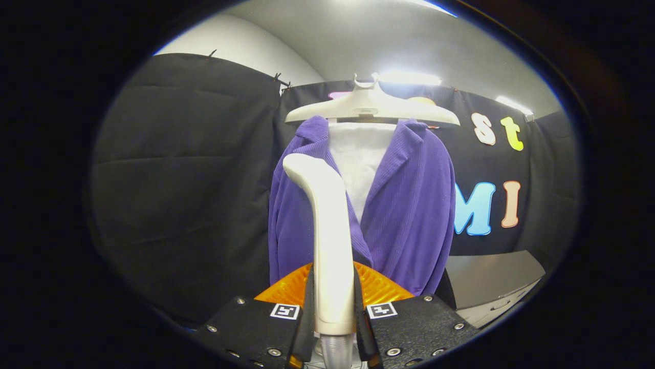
<question>Between the garment steamer at x=327, y=230 and the purple jacket at x=410, y=204, which is further from where the shot was taken? Return JSON.</question>
<answer>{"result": "purple jacket"}</answer>
<question>Give me the depth of point x=296, y=232. Give it in cm. A rough figure will do. Return JSON.</question>
<answer>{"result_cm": 30}</answer>
<question>Tell me how far into the scene point x=402, y=205 sits, measured from the camera. Give it in cm. A rough figure will do. Return JSON.</question>
<answer>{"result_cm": 25}</answer>
<question>Please compute the straight-line distance between the garment steamer at x=327, y=230 and point x=402, y=205. Give it in cm. A rough figure will do. Return JSON.</question>
<answer>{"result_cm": 17}</answer>
